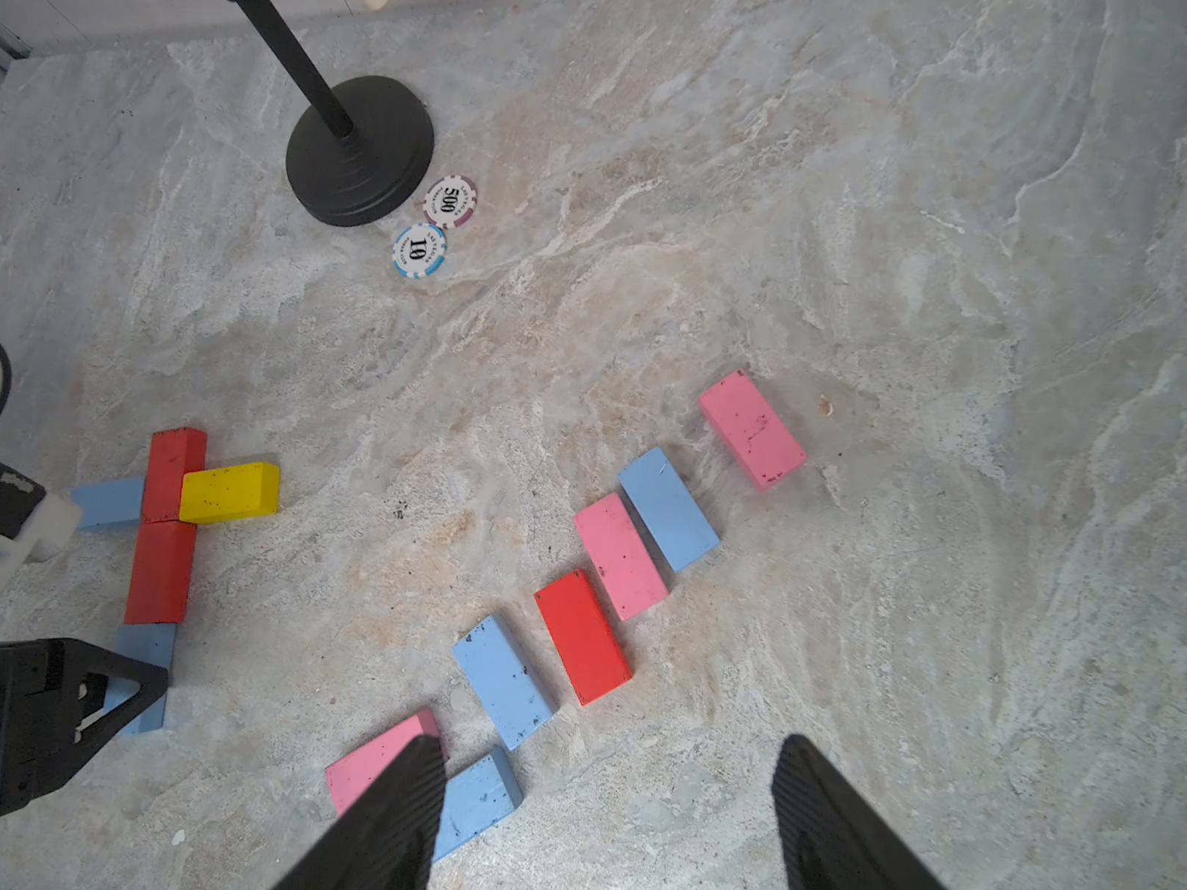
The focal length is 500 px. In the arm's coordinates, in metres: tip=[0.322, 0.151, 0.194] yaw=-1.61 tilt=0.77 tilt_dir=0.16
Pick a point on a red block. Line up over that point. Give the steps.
Red block: pixel (568, 604)
Where the gripper would land: (671, 673)
Error right in the picture ≈ -0.053 m
Error up in the picture ≈ 0.033 m
Picture right, in the arm's axes = (cos(yaw), sin(yaw)) = (cos(-1.61), sin(-1.61)) = (-0.039, -0.999)
Picture up, in the arm's axes = (-sin(yaw), cos(yaw)) = (0.999, -0.039)
Move = error right × picture right + error up × picture up = -0.053 × (-0.039, -0.999) + 0.033 × (0.999, -0.039) = (0.035, 0.052) m
Goal = tip + move = (0.322, 0.151) + (0.035, 0.052) = (0.357, 0.203) m
Distance to move = √(0.035² + 0.052²) = 0.063 m
Lined up before the move (within 0.02 m)? 0.063 ≥ 0.02, so no
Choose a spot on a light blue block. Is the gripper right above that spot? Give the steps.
Light blue block: pixel (677, 523)
Where the gripper would land: (671, 673)
Error right in the picture ≈ 0.006 m
Error up in the picture ≈ 0.071 m
Picture right, in the arm's axes = (cos(yaw), sin(yaw)) = (cos(-1.61), sin(-1.61)) = (-0.039, -0.999)
Picture up, in the arm's axes = (-sin(yaw), cos(yaw)) = (0.999, -0.039)
Move = error right × picture right + error up × picture up = 0.006 × (-0.039, -0.999) + 0.071 × (0.999, -0.039) = (0.071, -0.009) m
Goal = tip + move = (0.322, 0.151) + (0.071, -0.009) = (0.393, 0.142) m
Distance to move = √(0.071² + (-0.009)²) = 0.072 m
Lined up (within 0.02 m)? 0.072 ≥ 0.02, so no
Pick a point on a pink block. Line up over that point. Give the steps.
Pink block: pixel (633, 582)
Where the gripper would land: (671, 673)
Error right in the picture ≈ -0.019 m
Error up in the picture ≈ 0.043 m
Picture right, in the arm's axes = (cos(yaw), sin(yaw)) = (cos(-1.61), sin(-1.61)) = (-0.039, -0.999)
Picture up, in the arm's axes = (-sin(yaw), cos(yaw)) = (0.999, -0.039)
Move = error right × picture right + error up × picture up = -0.019 × (-0.039, -0.999) + 0.043 × (0.999, -0.039) = (0.044, 0.017) m
Goal = tip + move = (0.322, 0.151) + (0.044, 0.017) = (0.366, 0.168) m
Distance to move = √(0.044² + 0.017²) = 0.047 m
Lined up before the move (within 0.02 m)? 0.047 ≥ 0.02, so no
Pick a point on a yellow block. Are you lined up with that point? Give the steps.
Yellow block: pixel (237, 492)
Where the gripper would land: (671, 673)
Error right in the picture ≈ -0.275 m
Error up in the picture ≈ 0.096 m
Picture right, in the arm's axes = (cos(yaw), sin(yaw)) = (cos(-1.61), sin(-1.61)) = (-0.039, -0.999)
Picture up, in the arm's axes = (-sin(yaw), cos(yaw)) = (0.999, -0.039)
Move = error right × picture right + error up × picture up = -0.275 × (-0.039, -0.999) + 0.096 × (0.999, -0.039) = (0.107, 0.271) m
Goal = tip + move = (0.322, 0.151) + (0.107, 0.271) = (0.429, 0.422) m
Distance to move = √(0.107² + 0.271²) = 0.291 m
Lined up (within 0.02 m)? 0.291 ≥ 0.02, so no
